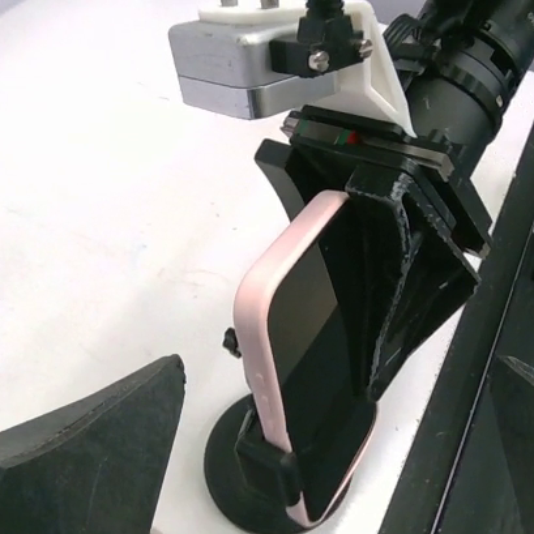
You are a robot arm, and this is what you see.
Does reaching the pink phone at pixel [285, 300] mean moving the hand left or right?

Left

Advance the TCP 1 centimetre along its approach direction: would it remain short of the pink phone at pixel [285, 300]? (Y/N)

Y

